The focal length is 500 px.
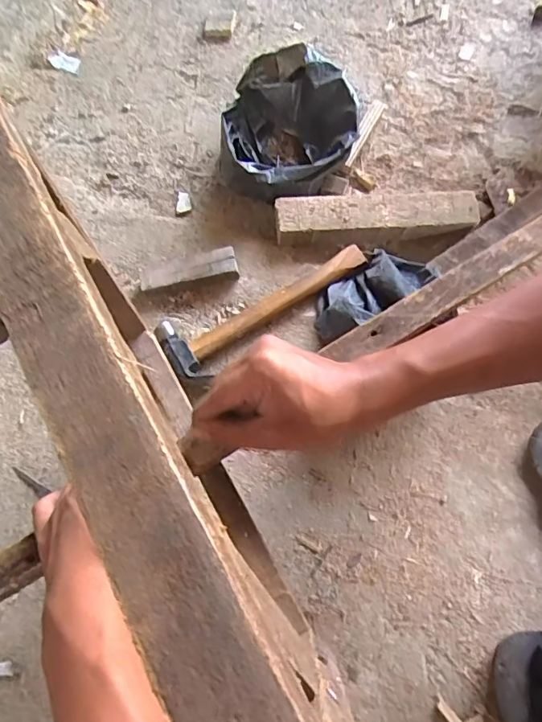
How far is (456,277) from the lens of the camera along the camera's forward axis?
0.431 m

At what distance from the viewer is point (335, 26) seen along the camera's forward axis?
0.748 metres

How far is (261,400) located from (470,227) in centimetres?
40.0

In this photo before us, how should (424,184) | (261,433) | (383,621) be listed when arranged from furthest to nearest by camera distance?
(424,184)
(383,621)
(261,433)

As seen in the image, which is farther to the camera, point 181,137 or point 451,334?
point 181,137

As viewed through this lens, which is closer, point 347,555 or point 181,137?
point 347,555

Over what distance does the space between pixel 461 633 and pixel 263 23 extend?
83.1 cm

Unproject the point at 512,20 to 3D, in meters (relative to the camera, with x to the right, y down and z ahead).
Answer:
(0.356, -0.502, 0.740)

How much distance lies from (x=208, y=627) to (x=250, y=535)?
10.19 inches

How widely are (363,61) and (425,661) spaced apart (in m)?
0.747

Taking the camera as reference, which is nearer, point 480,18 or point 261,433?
point 261,433

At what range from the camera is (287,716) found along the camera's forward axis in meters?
0.122

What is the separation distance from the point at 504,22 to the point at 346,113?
349 millimetres

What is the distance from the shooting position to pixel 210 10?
0.778 metres

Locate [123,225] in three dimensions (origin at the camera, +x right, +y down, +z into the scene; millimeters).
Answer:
(-187, -171, 635)

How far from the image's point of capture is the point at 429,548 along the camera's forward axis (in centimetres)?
47.8

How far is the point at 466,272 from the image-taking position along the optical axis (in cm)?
43.3

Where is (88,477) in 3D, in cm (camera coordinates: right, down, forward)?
(-5.4, 3.4, 14.8)

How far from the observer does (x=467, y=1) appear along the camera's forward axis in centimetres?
76.0

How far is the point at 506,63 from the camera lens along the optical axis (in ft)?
2.348

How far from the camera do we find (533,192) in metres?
0.622

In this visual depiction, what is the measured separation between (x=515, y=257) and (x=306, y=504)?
0.298m

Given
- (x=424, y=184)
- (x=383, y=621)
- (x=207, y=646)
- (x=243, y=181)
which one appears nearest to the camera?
(x=207, y=646)
